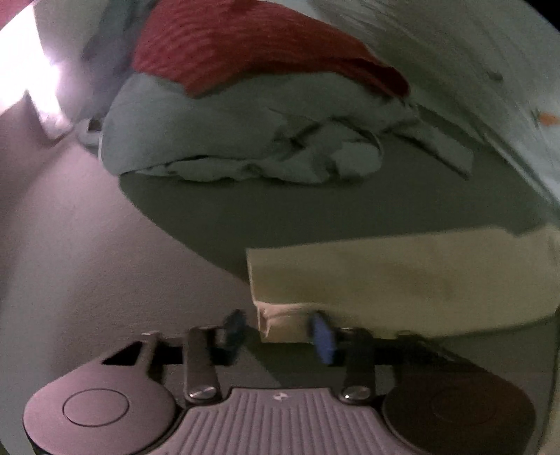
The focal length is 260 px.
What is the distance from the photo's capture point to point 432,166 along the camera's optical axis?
28.2cm

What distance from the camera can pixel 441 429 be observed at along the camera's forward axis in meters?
0.039

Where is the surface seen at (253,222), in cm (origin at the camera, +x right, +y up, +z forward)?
(-1.8, 2.2, 20.8)

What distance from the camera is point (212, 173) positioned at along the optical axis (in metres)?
0.225

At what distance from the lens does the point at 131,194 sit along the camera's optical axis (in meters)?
0.216

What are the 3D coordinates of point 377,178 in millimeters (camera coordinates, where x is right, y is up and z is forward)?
(105, 75, 254)

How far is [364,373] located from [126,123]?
27.5cm

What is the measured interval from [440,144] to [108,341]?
0.445 metres

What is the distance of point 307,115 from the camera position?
9.40 inches

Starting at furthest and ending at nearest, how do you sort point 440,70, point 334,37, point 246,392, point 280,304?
1. point 440,70
2. point 334,37
3. point 280,304
4. point 246,392

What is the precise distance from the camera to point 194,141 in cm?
21.6

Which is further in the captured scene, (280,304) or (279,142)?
(279,142)

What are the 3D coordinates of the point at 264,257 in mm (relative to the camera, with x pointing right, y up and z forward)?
(-8, -5, 171)

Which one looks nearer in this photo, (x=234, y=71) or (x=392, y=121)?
(x=234, y=71)

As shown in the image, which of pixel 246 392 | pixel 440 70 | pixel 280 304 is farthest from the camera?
pixel 440 70

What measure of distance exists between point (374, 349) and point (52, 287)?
23.4cm

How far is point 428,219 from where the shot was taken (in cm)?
22.8

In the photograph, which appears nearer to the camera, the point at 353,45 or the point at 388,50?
the point at 353,45

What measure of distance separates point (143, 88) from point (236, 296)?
21.7cm

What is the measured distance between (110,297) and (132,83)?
0.212m

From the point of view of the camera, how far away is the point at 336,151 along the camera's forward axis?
0.802 ft

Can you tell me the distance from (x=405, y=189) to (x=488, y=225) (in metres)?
0.121

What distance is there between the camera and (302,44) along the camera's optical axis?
0.663 ft
